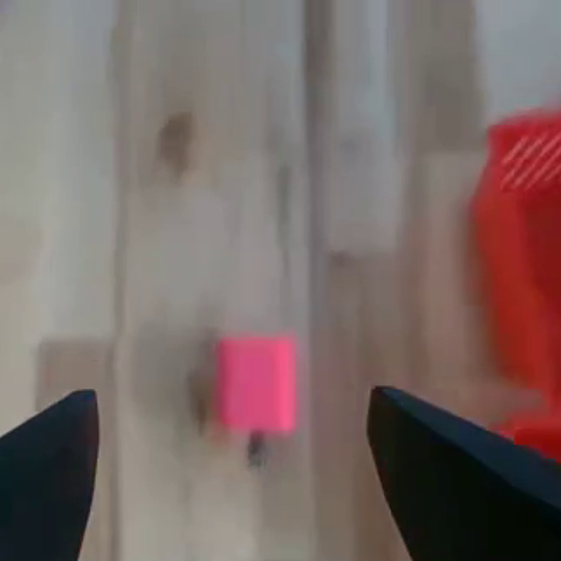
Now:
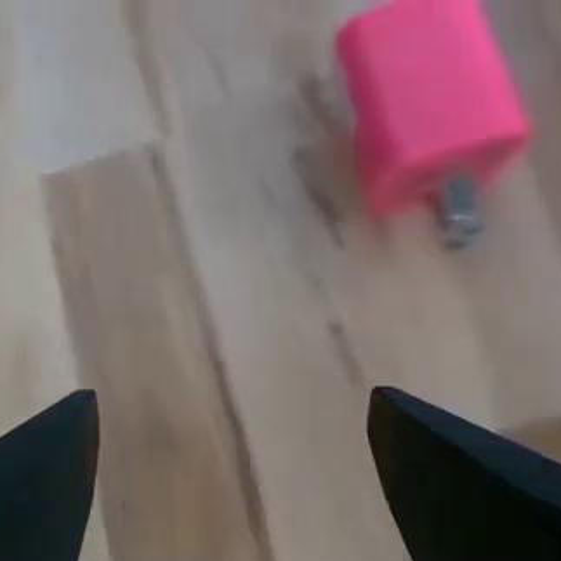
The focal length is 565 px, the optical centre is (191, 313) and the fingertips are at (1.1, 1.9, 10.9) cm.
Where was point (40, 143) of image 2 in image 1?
[43, 317]
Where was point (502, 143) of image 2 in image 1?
[279, 431]
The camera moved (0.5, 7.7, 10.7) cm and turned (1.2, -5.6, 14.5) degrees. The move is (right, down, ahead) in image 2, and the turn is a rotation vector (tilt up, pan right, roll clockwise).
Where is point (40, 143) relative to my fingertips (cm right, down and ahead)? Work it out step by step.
Same point in image 1: (43, 317)
Lens distortion: small
With the camera's turn undone = (43, 317) rotated by (-1.2, 5.6, -14.5) degrees = (107, 358)
Parallax in y = 358 - 143 = 215 px
Pixels from centre = 358 - 313 = 45 px
Depth = (focal length × move down - pixels from centre × move ahead) / parallax = (565 × 7.7 - 45 × 10.7) / 215 = (4350.5 - 481.5) / 215 = 3869 / 215 = 18.0 cm
Right of the camera = (x - centre x) × depth / focal length = (40 - 191) × 18.0 / 565 = -4.8 cm
Down from the camera = (y - centre y) × depth / focal length = (143 - 313) × 18.0 / 565 = -5.4 cm
Offset = (right, down, depth) - fingertips = (-4.8, -5.4, 18.0) - (1.1, 1.9, 10.9) = (-5.9, -7.3, 7.1) cm
Would closing now pinch that exact spot? no
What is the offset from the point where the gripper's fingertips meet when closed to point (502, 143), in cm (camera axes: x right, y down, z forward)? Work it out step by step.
Same point in image 1: (279, 431)
Lens distortion: small
With the camera's turn undone = (279, 431) rotated by (-1.2, 5.6, -14.5) degrees = (366, 413)
Parallax in y = 413 - 143 = 270 px
Pixels from centre = 413 - 313 = 100 px
Depth = (focal length × move down - pixels from centre × move ahead) / parallax = (565 × 7.7 - 100 × 10.7) / 270 = (4350.5 - 1070) / 270 = 3280.5 / 270 = 12.2 cm
Right of the camera = (x - centre x) × depth / focal length = (502 - 191) × 12.2 / 565 = 6.7 cm
Down from the camera = (y - centre y) × depth / focal length = (143 - 313) × 12.2 / 565 = -3.7 cm
Offset = (right, down, depth) - fingertips = (6.7, -3.7, 12.2) - (1.1, 1.9, 10.9) = (5.6, -5.6, 1.3) cm
Would closing now pinch that exact spot? no
